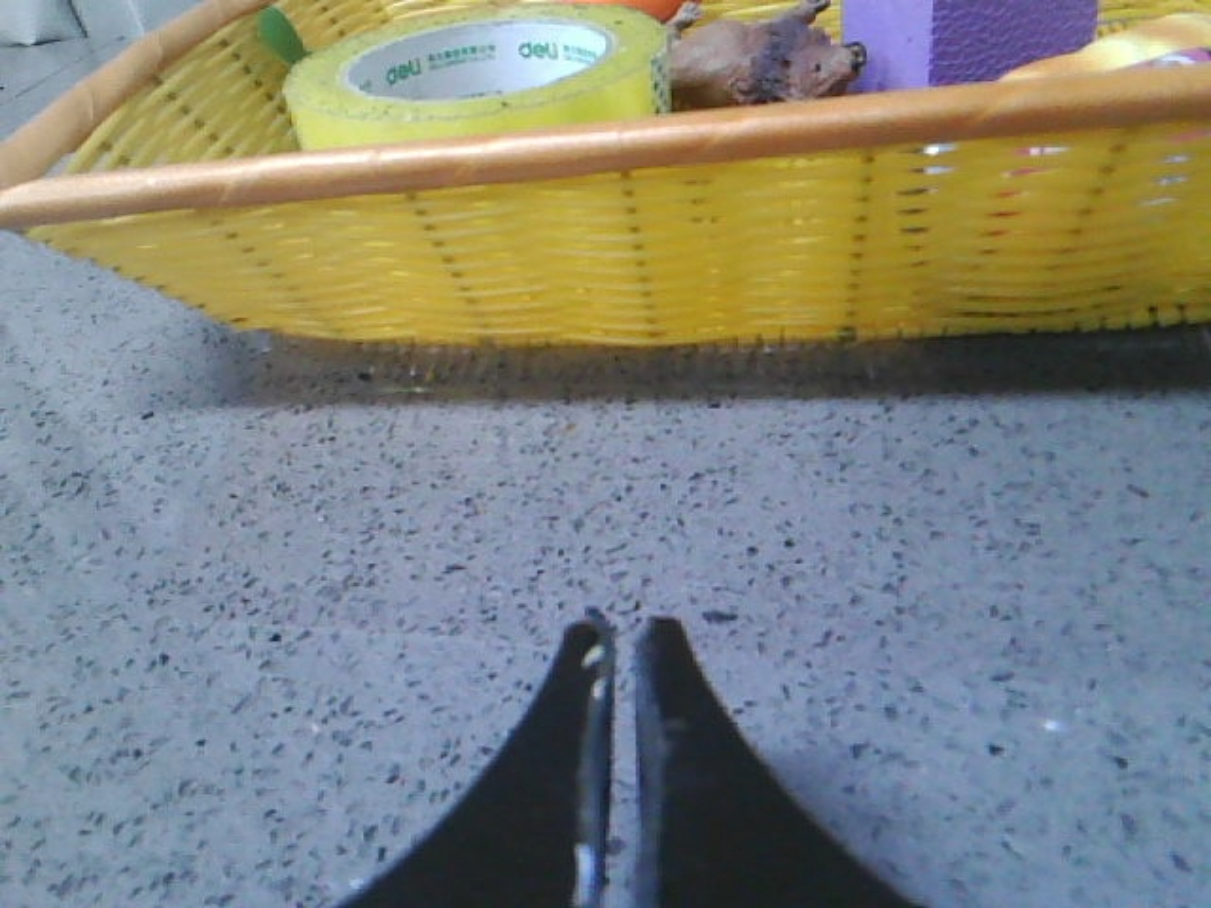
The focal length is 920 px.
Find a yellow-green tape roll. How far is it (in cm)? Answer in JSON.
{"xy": [532, 65], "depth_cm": 30.9}
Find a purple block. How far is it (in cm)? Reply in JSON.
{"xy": [922, 42], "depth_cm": 29.4}
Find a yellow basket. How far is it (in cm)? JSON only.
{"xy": [1015, 207], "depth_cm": 18.2}
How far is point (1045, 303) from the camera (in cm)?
20.9
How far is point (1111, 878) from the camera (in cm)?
13.0
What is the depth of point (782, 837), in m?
0.07
